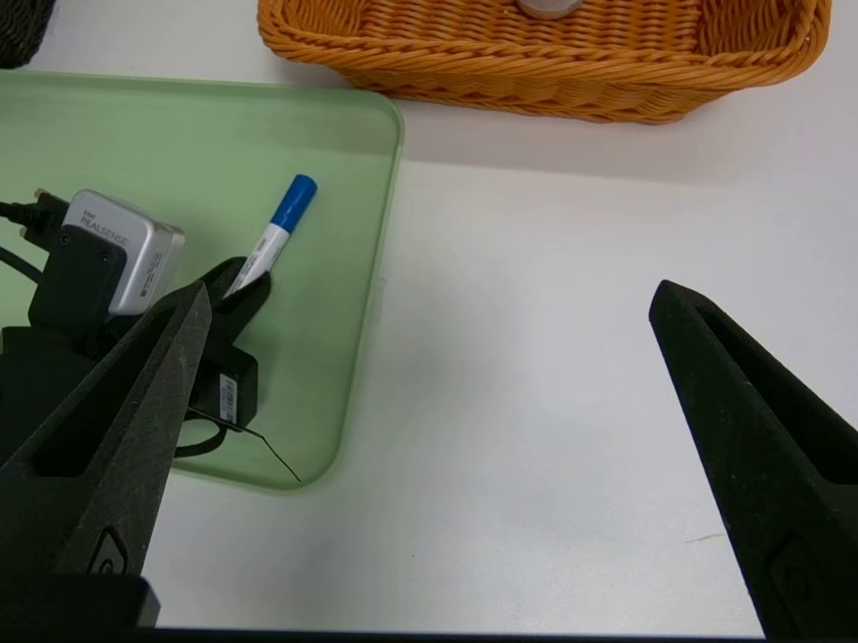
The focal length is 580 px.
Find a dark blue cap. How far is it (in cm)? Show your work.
Pixel: (304, 188)
Opposite edges: (280, 227), (309, 178)
Apparent span = sqrt((309 - 280)^2 + (227 - 178)^2) = 57 px
True span: about 3.8 cm
Distance = focal length * true span / apparent span = 580 * 3.8 / 57 = 38.7 cm
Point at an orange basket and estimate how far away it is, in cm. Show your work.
Pixel: (637, 59)
Opposite edges: (298, 61), (813, 61)
Apparent span = 813 - 298 = 515 px
True span: about 26.2 cm
Distance = focal length * true span / apparent span = 580 * 26.2 / 515 = 29.5 cm
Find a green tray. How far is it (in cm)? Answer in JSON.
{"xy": [192, 148], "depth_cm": 41.7}
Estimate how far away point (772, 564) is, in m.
0.076
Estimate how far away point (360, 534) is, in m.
0.328
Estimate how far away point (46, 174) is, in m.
0.430
